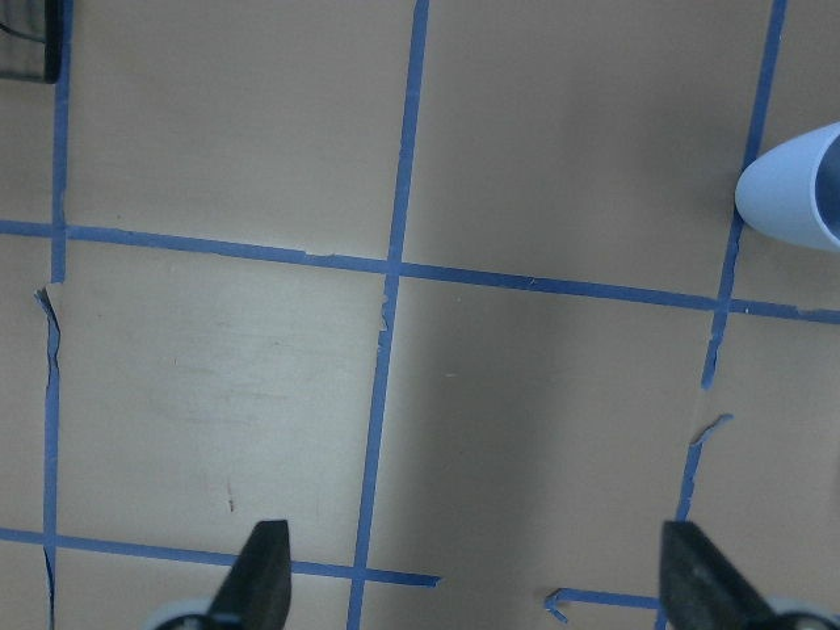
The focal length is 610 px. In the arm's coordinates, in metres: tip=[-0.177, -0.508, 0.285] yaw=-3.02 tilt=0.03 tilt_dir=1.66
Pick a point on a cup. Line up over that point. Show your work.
Cup: pixel (789, 189)
Spot straight below the gripper: (441, 342)
Offset right in the picture ~ 0.197 m
Offset up in the picture ~ 0.103 m
Picture right, in the arm's axes = (cos(yaw), sin(yaw)) = (cos(-3.02), sin(-3.02)) = (-0.993, -0.121)
Picture up, in the arm's axes = (-sin(yaw), cos(yaw)) = (0.121, -0.993)
Move = offset right * picture right + offset up * picture up = 0.197 * (-0.993, -0.121) + 0.103 * (0.121, -0.993) = (-0.183, -0.126) m
Target = tip + move = (-0.177, -0.508) + (-0.183, -0.126) = (-0.360, -0.634) m
Length of the move = sqrt((-0.183)**2 + (-0.126)**2) = 0.222 m
Lined up before the move (within 0.02 m)? 0.222 >= 0.02, so no
